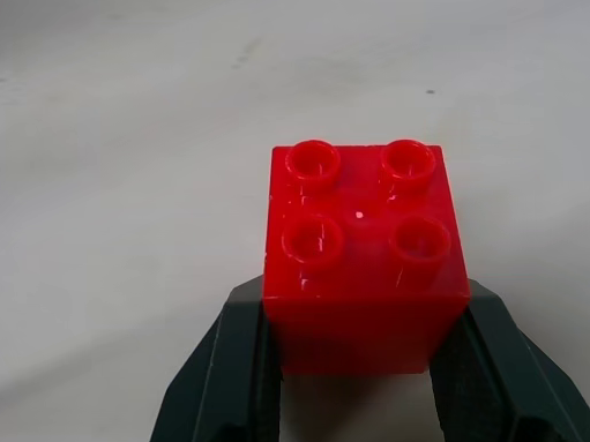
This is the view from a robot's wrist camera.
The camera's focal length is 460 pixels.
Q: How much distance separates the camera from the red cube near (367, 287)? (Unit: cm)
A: 7.0 centimeters
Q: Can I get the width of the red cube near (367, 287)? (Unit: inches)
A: 1.2 inches
